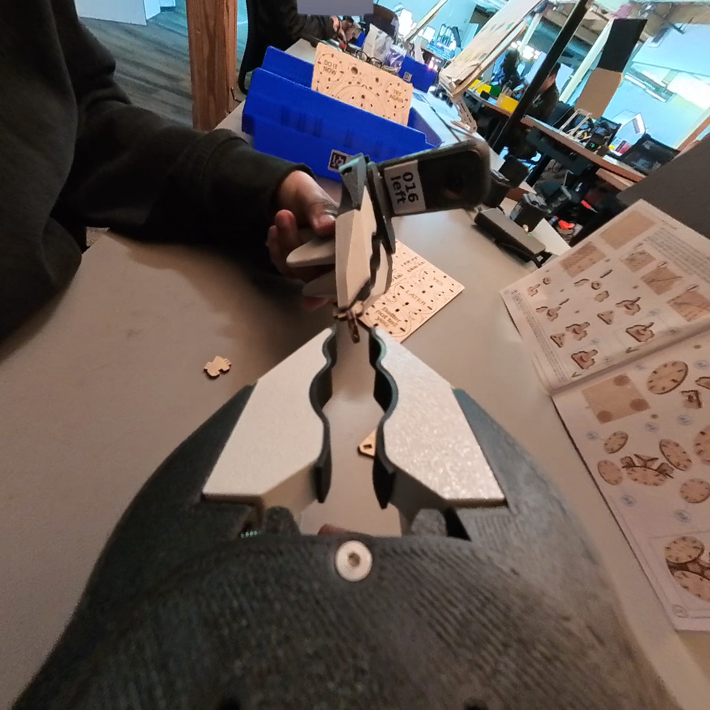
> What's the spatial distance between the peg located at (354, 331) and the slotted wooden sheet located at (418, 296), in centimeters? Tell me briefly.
Best guess: 21.3 cm.
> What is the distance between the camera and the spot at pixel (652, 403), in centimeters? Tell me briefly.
24.6 cm, roughly.
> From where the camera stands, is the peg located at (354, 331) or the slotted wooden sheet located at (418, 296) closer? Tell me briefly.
The closer one is the peg.
